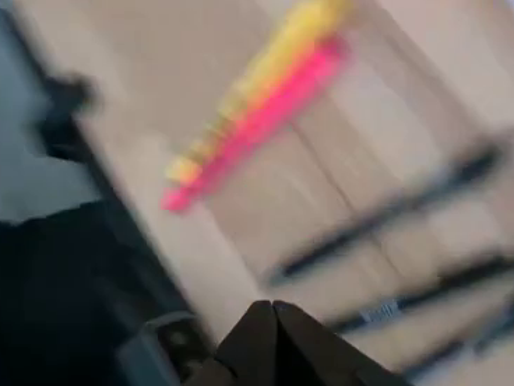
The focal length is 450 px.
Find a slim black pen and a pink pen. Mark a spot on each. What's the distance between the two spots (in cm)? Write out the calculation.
Slim black pen: pixel (471, 168), depth ≈ 20.5 cm
Pink pen: pixel (323, 63), depth ≈ 23.4 cm
Difference in the image plane ≈ 8.5 cm
Depth difference = 23.4 − 20.5 = 2.9 cm
Distance = √(difference in the image plane² + depth difference²) = √(8.5² + 2.9²) = 9.0 cm
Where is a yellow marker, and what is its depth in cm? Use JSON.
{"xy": [316, 18], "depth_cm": 23.2}
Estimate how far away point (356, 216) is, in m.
0.231
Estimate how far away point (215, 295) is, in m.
0.265
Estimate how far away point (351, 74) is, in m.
0.232
